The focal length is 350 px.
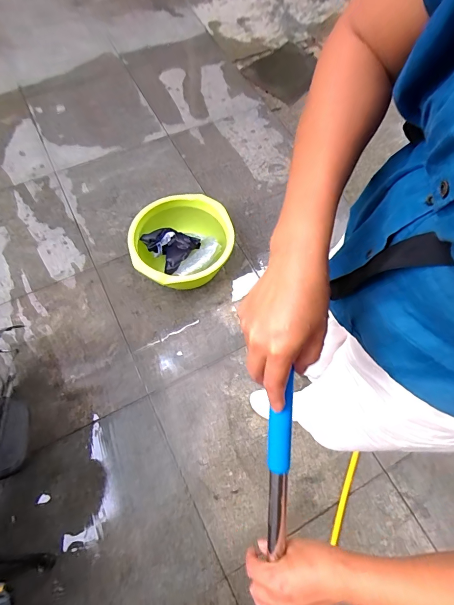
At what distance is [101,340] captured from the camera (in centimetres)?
130.3

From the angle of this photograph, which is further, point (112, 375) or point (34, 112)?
point (34, 112)

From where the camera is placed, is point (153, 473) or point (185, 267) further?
point (185, 267)

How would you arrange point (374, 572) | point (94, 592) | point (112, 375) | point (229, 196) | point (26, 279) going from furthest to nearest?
point (229, 196) > point (26, 279) > point (112, 375) > point (94, 592) > point (374, 572)

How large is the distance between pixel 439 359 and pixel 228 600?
102.3 cm

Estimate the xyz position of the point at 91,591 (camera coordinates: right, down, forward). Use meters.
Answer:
(-0.385, 0.820, 0.980)

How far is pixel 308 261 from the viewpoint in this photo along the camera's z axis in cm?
28.9

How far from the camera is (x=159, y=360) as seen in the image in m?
1.265

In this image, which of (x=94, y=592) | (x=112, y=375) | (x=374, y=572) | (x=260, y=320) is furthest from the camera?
(x=112, y=375)

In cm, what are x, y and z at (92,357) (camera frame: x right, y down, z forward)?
(-49.6, 20.2, 127.6)

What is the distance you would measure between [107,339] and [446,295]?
3.946 ft

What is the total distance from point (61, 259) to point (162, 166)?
0.637 m

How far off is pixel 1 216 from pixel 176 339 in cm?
96.3

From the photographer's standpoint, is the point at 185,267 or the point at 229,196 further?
the point at 229,196

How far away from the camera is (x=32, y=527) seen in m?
1.024

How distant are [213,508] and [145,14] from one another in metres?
2.687

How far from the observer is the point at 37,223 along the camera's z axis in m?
1.486

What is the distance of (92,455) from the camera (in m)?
1.118

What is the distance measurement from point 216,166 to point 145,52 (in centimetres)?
104.5

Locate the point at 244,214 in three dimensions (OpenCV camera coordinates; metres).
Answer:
(0.079, -0.391, 1.532)

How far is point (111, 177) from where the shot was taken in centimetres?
160.5

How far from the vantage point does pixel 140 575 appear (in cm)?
99.8

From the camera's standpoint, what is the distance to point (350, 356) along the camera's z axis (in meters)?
0.512
